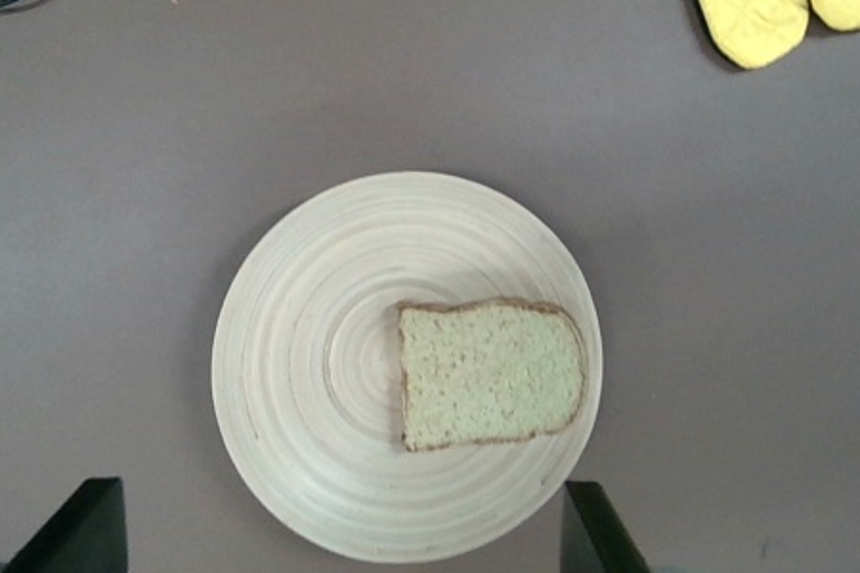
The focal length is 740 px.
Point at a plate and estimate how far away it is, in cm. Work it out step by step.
Pixel: (304, 375)
Edge pixels: (407, 172), (407, 562)
Apparent size = 562 − 172 = 390 px
Actual size ≈ 30.6 cm
Depth = focal length × actual size / apparent size = 740 × 30.6 / 390 = 58.1 cm
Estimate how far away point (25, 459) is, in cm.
56.7
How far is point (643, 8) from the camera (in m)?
0.619
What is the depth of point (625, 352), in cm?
63.1
